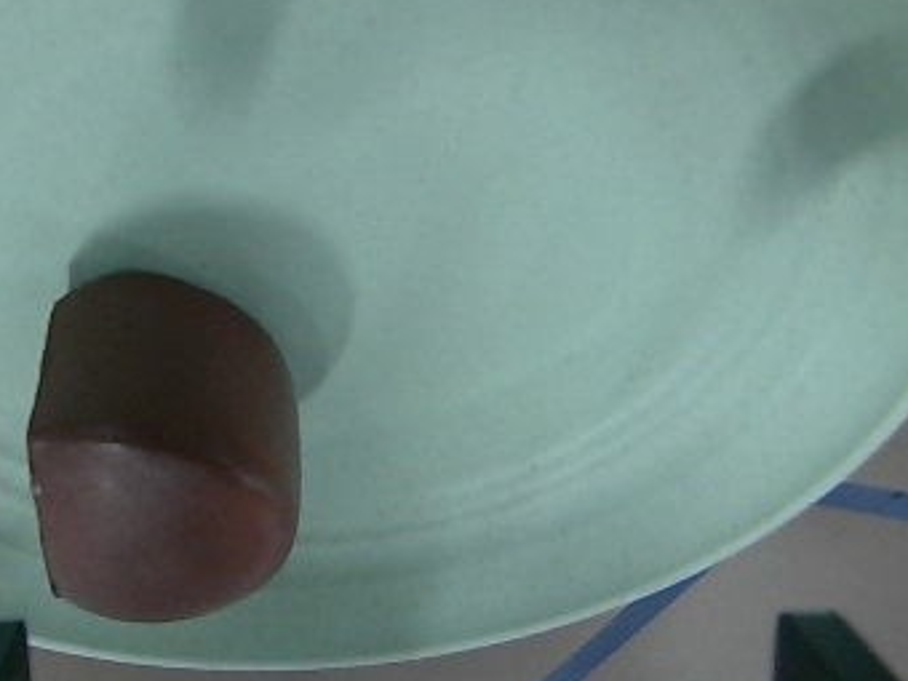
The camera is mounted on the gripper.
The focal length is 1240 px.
Query: tool tip to the plate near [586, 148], distance please
A: 202 mm
B: 78 mm
C: 48 mm
D: 126 mm
Result: B
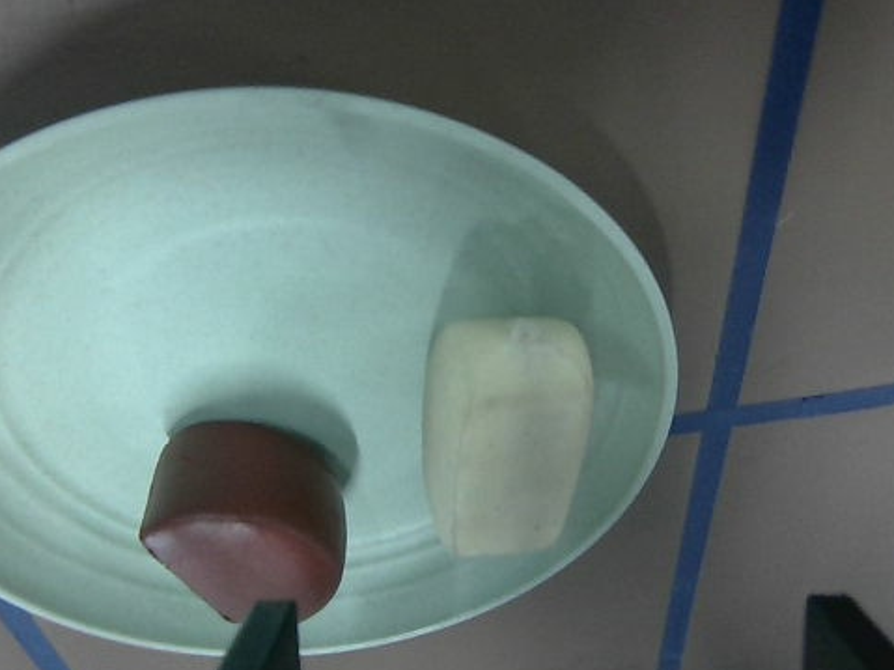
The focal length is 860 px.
Query: tool tip to the plate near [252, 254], distance please
A: 107 mm
B: 49 mm
Result: A
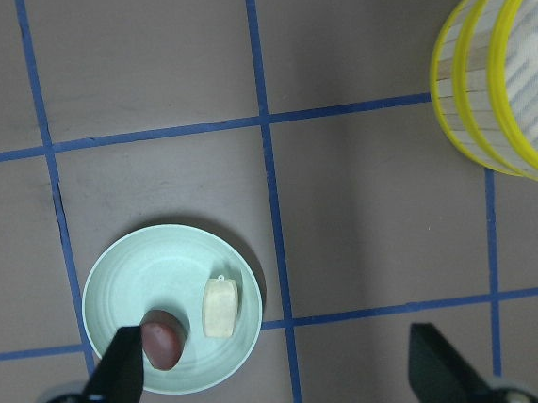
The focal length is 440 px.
Query: tool tip to the plate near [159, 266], distance please
A: 357 mm
B: 224 mm
Result: A
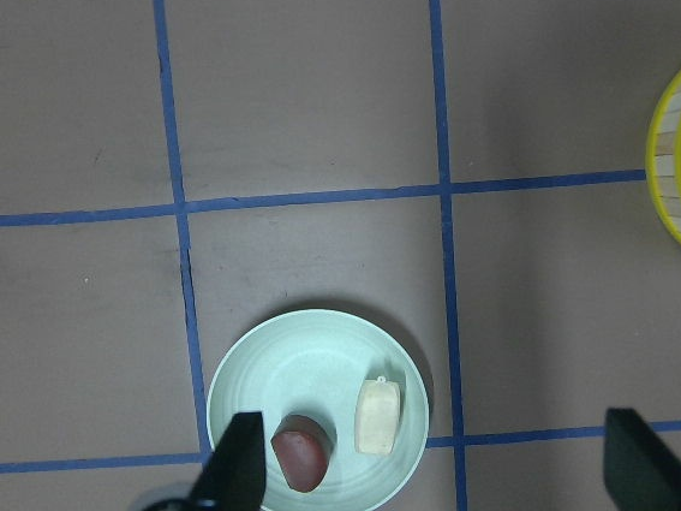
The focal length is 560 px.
Query: tool tip to the plate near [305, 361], distance please
A: 374 mm
B: 649 mm
Result: A
